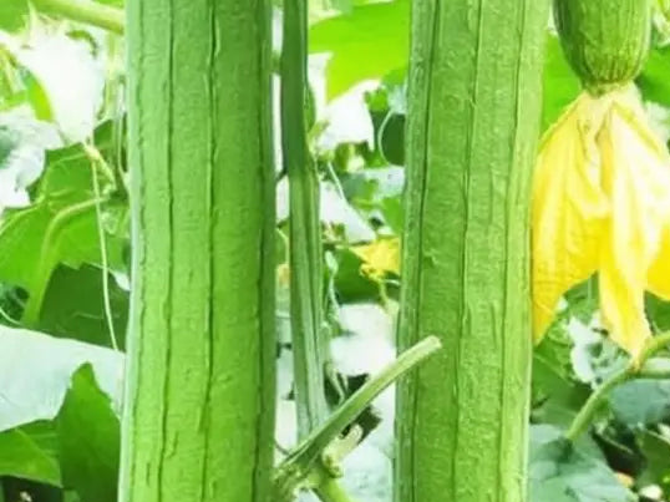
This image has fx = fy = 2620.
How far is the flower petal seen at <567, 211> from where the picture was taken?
922 millimetres.

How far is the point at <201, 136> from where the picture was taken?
788 millimetres.

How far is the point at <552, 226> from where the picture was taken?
915 millimetres.

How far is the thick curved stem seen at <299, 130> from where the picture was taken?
830 millimetres.

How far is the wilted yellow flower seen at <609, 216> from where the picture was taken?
928 millimetres.

